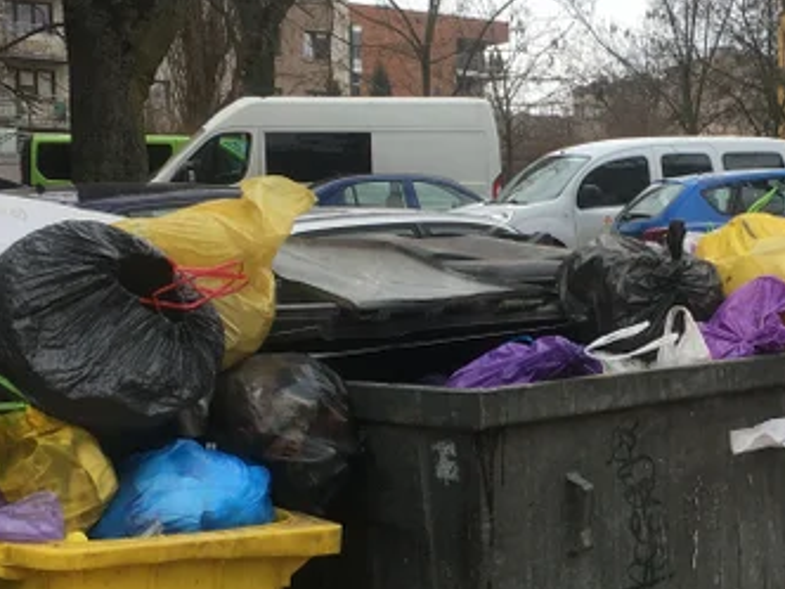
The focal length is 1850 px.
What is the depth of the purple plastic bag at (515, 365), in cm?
403.5
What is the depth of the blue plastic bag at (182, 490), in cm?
353.5
